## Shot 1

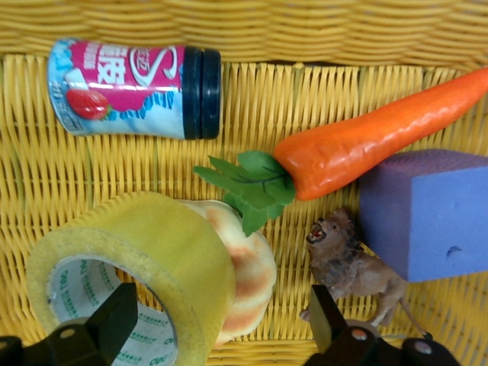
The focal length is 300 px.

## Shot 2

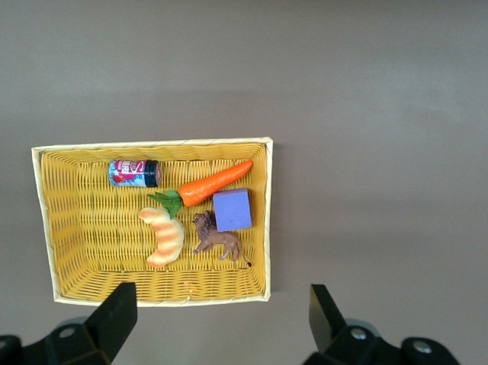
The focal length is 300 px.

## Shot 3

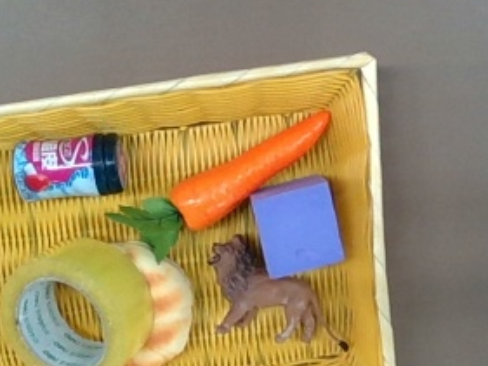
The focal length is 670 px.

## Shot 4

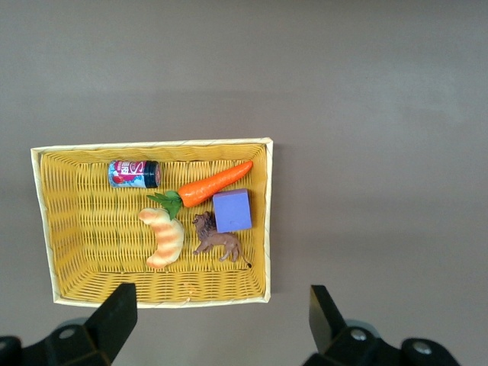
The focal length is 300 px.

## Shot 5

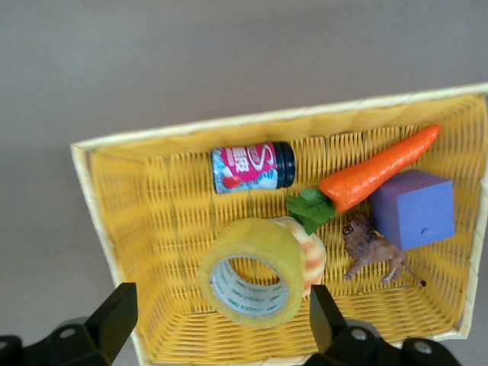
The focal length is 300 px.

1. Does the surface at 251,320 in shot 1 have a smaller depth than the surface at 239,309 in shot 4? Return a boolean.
True
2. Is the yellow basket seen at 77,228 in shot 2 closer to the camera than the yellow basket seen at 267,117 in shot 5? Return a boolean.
False
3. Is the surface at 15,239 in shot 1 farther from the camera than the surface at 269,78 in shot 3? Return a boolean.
False
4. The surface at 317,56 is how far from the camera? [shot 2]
52.1 cm
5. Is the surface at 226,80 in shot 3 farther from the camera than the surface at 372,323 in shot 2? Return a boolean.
False
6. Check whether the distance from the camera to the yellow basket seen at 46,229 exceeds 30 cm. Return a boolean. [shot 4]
True
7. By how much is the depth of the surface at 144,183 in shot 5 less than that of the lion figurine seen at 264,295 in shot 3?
21.9 cm
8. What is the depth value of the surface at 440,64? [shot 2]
52.9 cm
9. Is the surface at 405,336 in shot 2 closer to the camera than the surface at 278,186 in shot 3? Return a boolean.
False
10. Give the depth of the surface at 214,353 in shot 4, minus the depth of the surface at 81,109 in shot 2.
8.6 cm
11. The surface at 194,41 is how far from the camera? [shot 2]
51.2 cm
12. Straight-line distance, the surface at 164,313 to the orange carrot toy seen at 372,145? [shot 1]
18.3 cm
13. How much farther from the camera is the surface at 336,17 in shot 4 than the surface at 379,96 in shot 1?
31.8 cm
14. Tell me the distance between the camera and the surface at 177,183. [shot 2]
54.7 cm
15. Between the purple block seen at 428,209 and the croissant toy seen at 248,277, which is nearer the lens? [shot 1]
The purple block
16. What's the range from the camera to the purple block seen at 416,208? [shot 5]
29.5 cm
